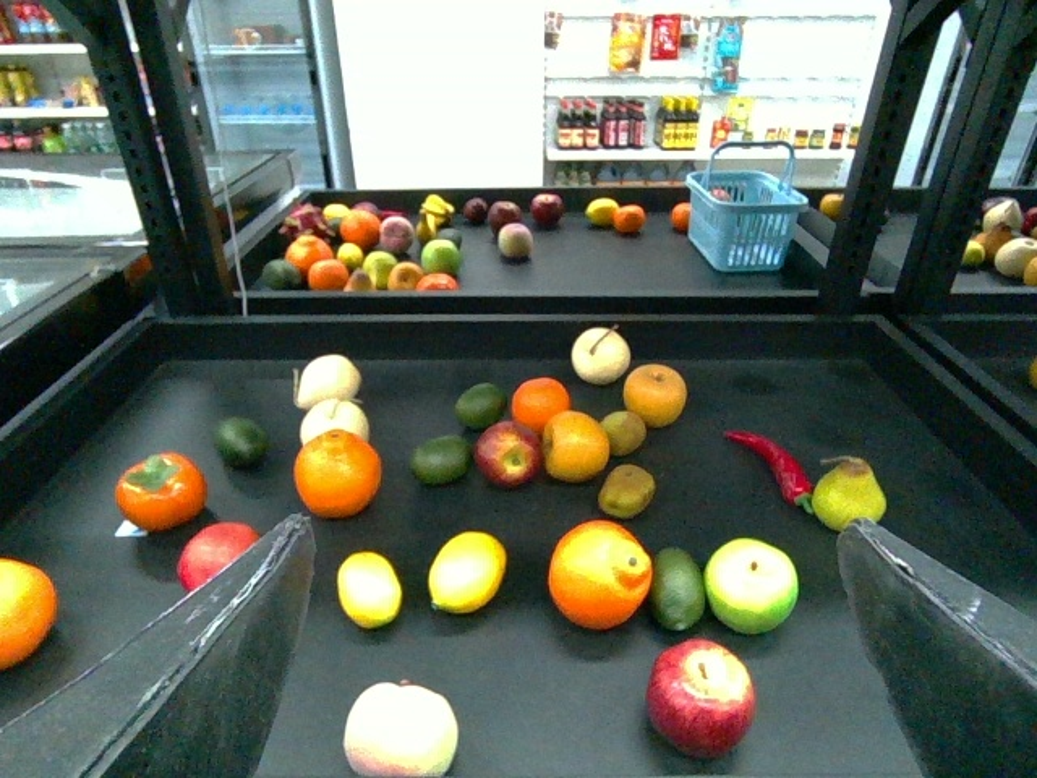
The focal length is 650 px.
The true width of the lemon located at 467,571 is 74 millimetres.
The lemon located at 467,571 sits 599 millimetres from the camera.
